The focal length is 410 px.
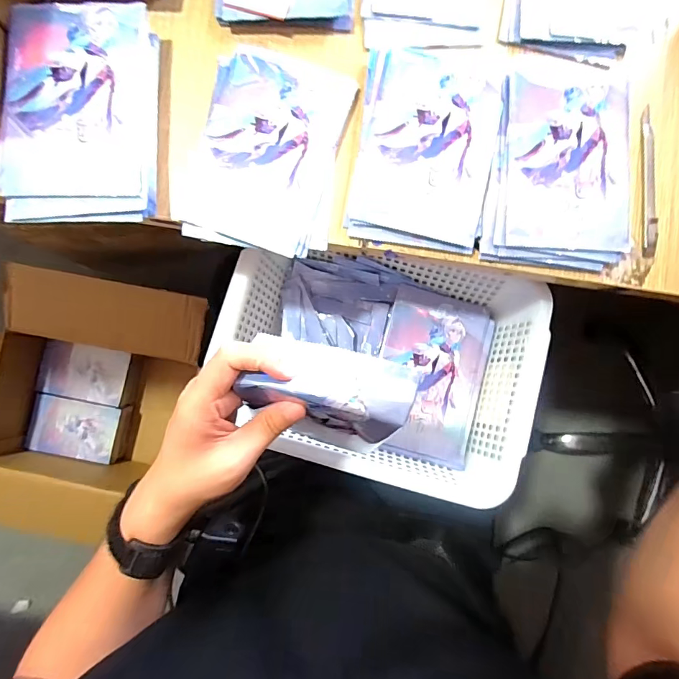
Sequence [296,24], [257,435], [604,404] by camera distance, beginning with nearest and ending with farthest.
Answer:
1. [257,435]
2. [296,24]
3. [604,404]

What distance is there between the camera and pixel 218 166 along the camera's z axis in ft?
1.295

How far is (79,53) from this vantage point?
37.9 centimetres

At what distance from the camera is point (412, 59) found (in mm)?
401

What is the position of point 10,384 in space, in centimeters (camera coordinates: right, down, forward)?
(-74.8, 10.4, 95.9)

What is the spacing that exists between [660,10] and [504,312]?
13.44 inches

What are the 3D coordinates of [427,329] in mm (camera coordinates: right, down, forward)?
(112, -12, 517)

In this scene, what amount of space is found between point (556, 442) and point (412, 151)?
3.182 ft

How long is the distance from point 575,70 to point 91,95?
0.452 m

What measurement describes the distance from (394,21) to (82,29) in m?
0.290

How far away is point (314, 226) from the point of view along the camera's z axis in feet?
1.292

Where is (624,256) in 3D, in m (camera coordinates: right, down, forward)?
(0.280, -0.082, 0.401)

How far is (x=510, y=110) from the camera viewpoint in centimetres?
39.4

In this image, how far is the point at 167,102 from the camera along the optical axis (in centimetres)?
41.4

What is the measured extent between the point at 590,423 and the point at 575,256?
34.43 inches

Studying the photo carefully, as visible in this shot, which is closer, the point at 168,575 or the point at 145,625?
the point at 145,625

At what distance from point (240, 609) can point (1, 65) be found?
52.8cm

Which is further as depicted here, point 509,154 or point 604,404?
point 604,404

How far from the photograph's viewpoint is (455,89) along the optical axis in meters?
0.393

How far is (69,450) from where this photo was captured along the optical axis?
1038mm

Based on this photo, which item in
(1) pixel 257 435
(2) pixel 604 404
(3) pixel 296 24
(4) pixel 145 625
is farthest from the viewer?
(2) pixel 604 404

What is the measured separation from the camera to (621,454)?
104.1cm

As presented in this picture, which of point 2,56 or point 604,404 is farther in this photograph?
point 604,404
